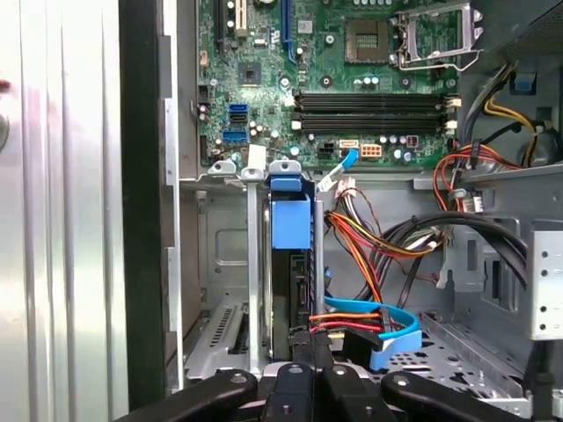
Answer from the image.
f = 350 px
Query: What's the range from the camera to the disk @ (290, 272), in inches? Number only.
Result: 7.7
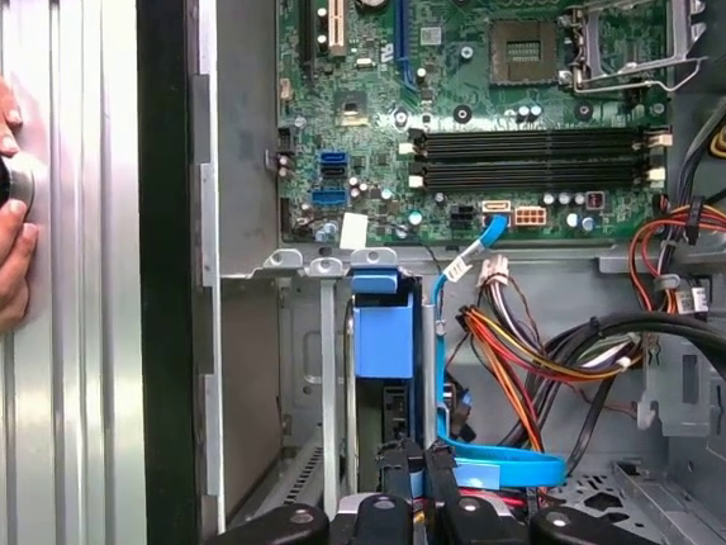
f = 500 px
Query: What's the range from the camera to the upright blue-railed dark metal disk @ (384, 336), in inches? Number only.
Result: 7.3
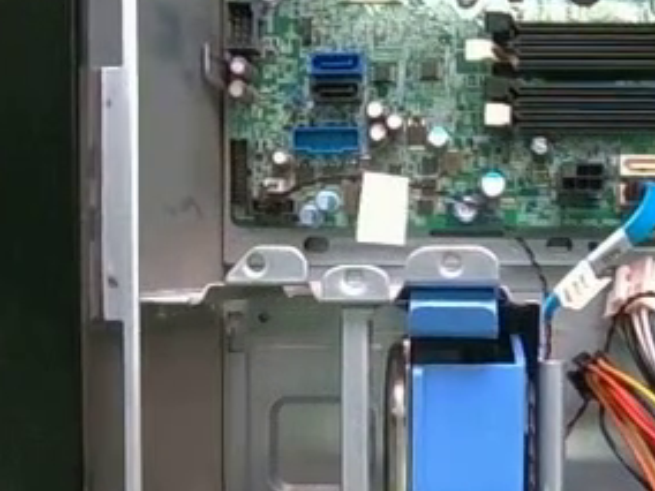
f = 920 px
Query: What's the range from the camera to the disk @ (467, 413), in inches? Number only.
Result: 6.6
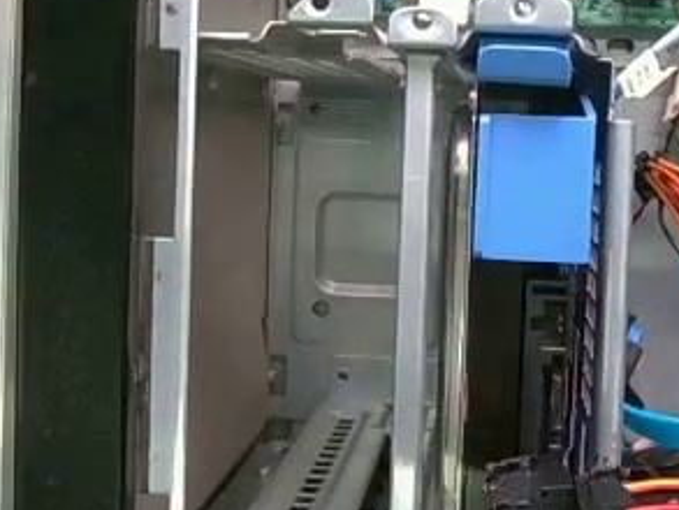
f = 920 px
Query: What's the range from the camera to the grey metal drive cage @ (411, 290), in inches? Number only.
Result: 6.7
